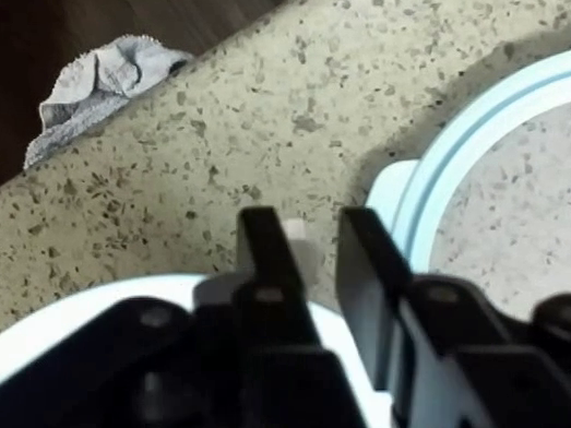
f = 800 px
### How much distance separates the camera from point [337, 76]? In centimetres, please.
About 31.7 centimetres.

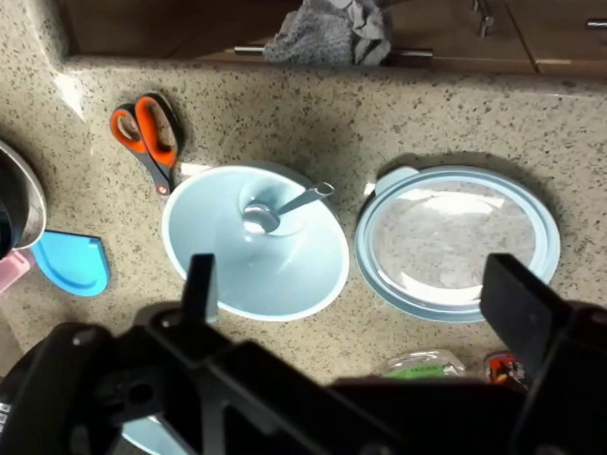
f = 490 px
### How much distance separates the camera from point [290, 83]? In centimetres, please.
About 44.5 centimetres.

